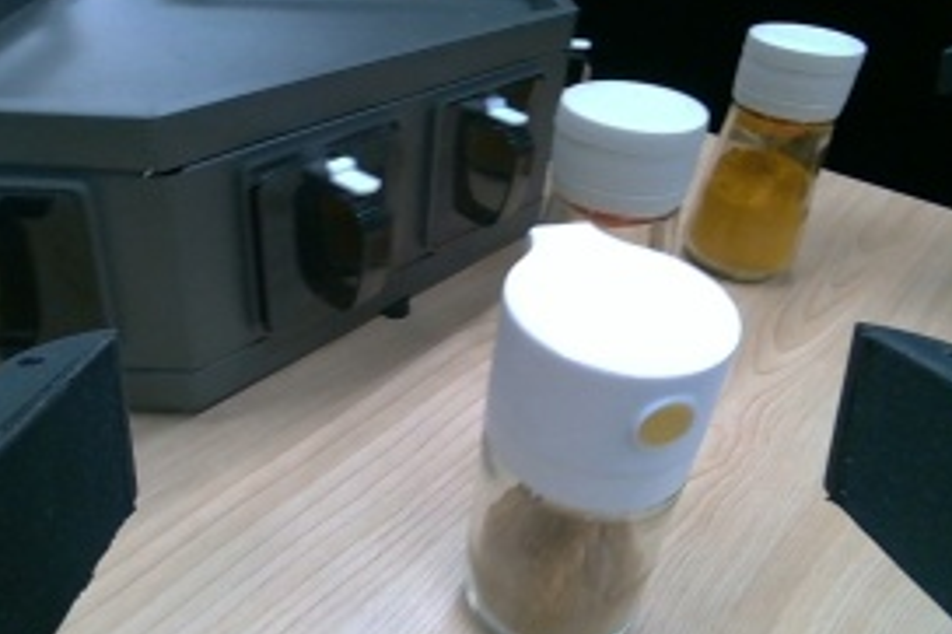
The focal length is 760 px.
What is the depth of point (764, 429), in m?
0.352
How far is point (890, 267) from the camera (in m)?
0.486
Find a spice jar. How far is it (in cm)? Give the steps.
Position in the image: (617, 327)
Opposite edges: (487, 415), (681, 485)
Span in the image = sqrt((681 - 487)^2 + (485 - 415)^2) = 206 px
Real span ≈ 5.5 cm
Depth = focal length * real span / span in the image = 760 * 5.5 / 206 = 20.3 cm
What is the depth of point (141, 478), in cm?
30.9
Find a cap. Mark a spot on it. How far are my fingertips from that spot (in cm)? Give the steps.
Where the fingertips would meet: at (464, 363), depth ≈ 11.4 cm
Cap: at (799, 57), depth ≈ 38.1 cm
Ahead = object depth - fingertip depth = 38.1 - 11.4 = 26.7 cm
Right of the fingertips ≈ 19.2 cm
Down from the fingertips ≈ -13.6 cm
Straight-line distance = sqrt(ahead^2 + right^2 + down^2) = sqrt(26.7^2 + 19.2^2 + (-13.6)^2) = 35.6 cm
